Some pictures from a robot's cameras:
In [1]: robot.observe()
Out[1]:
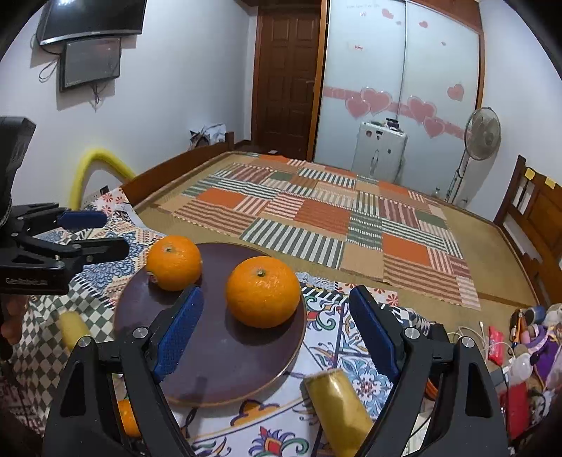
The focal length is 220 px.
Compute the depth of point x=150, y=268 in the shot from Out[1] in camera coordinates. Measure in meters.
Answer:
0.195
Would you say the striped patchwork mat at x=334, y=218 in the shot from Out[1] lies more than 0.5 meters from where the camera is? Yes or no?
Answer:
Yes
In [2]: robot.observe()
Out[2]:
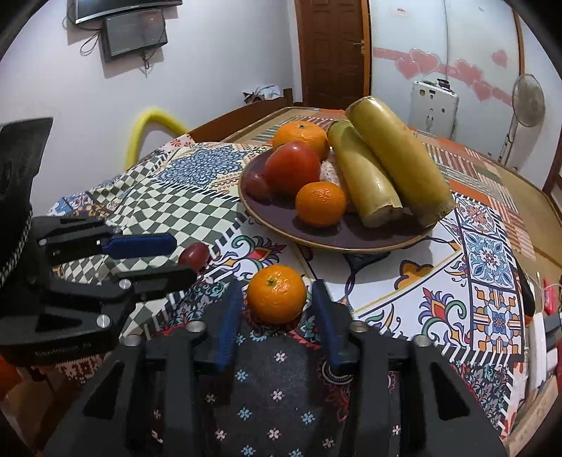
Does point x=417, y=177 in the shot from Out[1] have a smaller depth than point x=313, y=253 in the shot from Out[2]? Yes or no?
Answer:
No
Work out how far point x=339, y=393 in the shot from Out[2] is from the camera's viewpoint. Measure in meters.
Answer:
0.087
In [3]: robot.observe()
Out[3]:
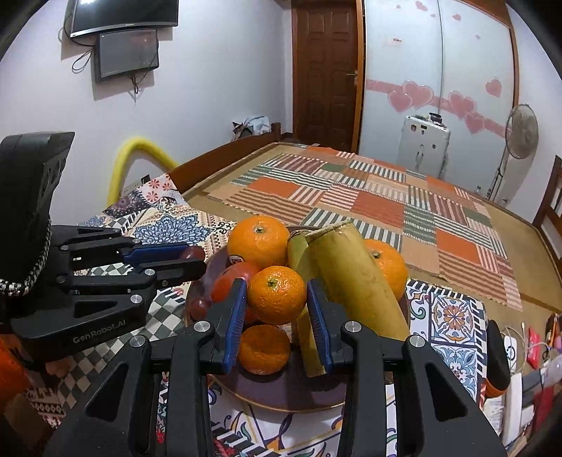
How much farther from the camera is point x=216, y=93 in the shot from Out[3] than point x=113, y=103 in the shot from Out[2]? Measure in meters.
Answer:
0.667
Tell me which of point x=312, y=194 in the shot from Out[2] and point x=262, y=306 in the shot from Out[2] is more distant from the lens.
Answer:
point x=312, y=194 in the shot from Out[2]
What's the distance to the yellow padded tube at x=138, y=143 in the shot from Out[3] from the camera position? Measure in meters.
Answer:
1.021
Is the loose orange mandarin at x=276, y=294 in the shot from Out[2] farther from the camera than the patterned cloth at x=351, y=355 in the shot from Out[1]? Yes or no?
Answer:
No
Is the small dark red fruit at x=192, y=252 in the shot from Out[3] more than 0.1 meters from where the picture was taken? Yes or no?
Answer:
Yes
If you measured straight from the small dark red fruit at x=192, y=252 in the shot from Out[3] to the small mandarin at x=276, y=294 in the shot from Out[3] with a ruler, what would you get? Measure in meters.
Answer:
0.090
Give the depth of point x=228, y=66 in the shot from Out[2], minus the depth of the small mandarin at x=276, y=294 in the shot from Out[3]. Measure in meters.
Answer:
1.274
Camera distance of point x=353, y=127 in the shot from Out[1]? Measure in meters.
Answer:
1.690
